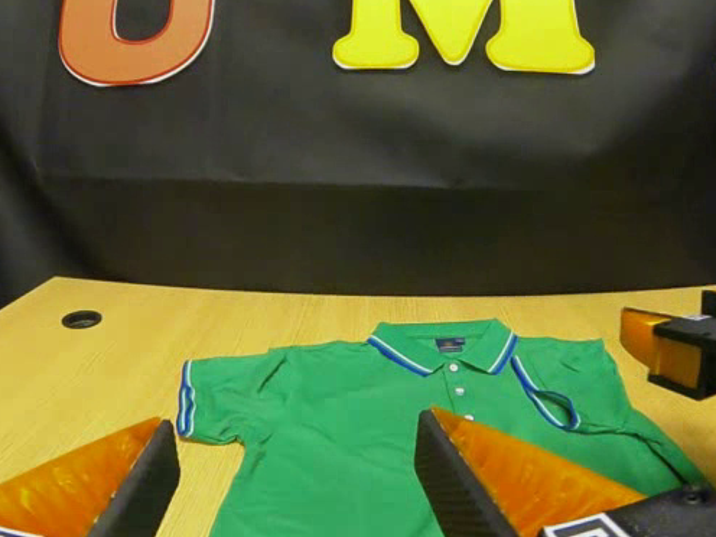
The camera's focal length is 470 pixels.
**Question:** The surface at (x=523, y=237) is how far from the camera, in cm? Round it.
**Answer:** 62 cm

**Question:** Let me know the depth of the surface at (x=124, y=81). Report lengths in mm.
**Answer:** 527 mm

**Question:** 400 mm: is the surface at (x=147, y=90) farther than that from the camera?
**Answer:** yes

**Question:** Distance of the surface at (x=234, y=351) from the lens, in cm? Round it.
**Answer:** 50 cm

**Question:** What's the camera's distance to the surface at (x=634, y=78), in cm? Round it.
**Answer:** 50 cm

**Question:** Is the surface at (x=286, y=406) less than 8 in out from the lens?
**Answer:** no

